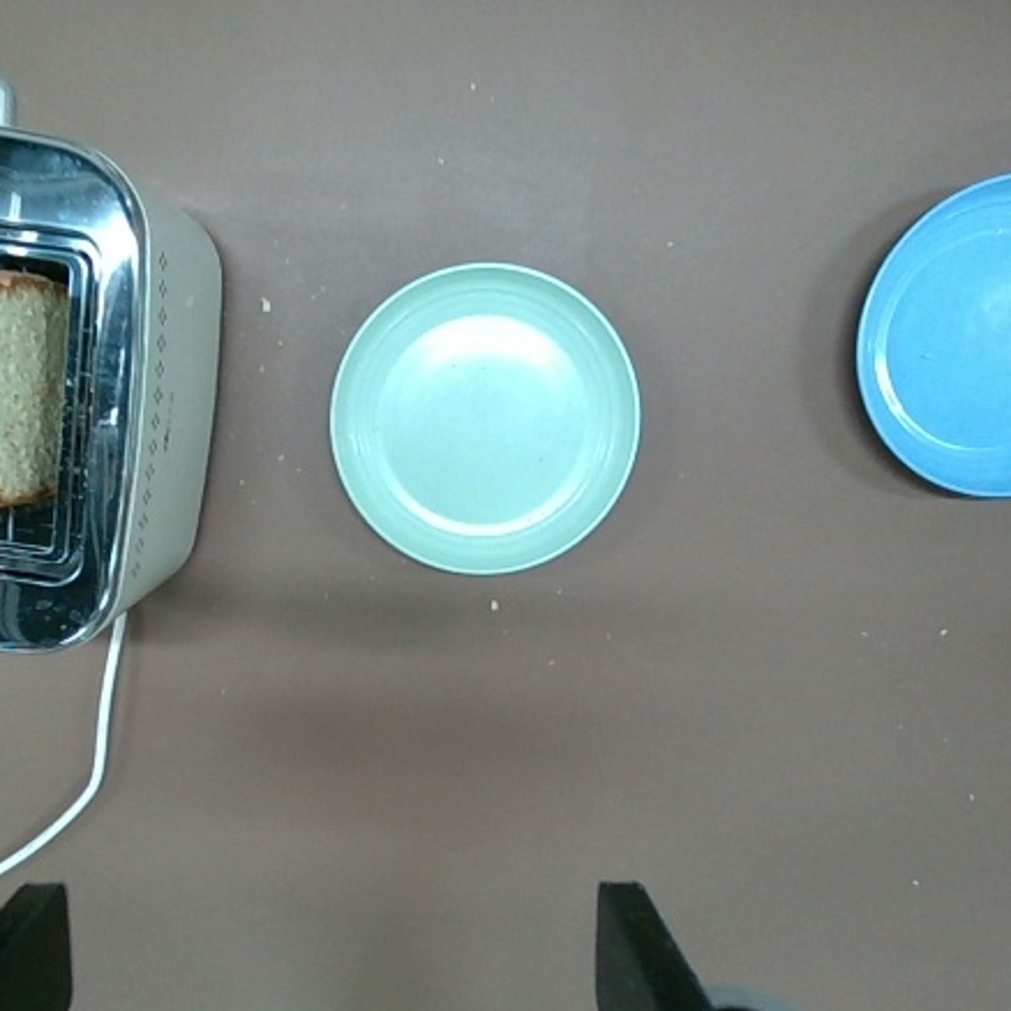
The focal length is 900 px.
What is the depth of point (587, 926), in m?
0.673
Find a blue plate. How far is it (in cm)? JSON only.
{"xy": [989, 335], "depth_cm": 57.1}
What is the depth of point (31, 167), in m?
0.404
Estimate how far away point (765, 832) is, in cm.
65.3
